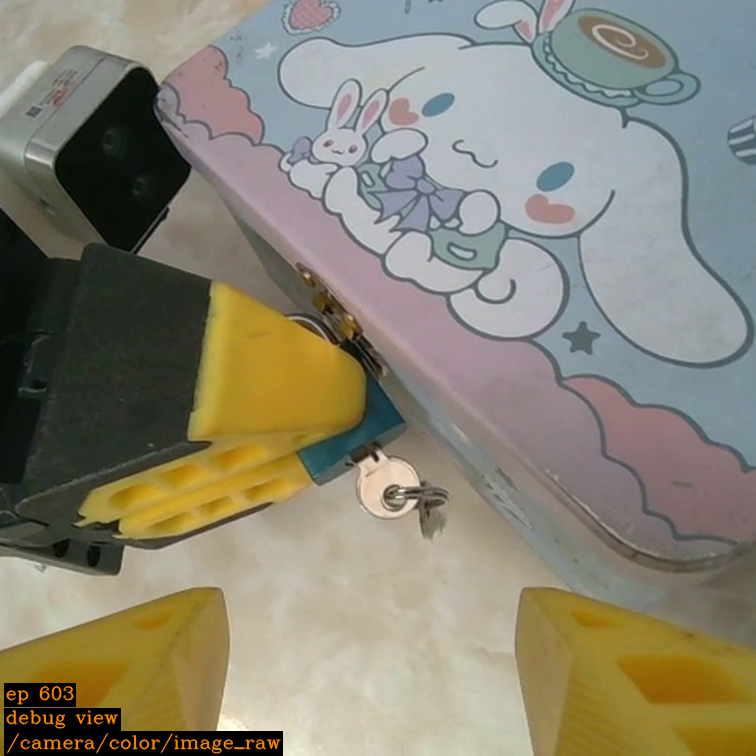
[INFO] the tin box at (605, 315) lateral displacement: 4 centimetres to the right
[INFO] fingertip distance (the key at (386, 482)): 5 centimetres
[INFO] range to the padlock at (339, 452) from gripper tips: 5 centimetres
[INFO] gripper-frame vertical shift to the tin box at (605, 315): 4 centimetres up
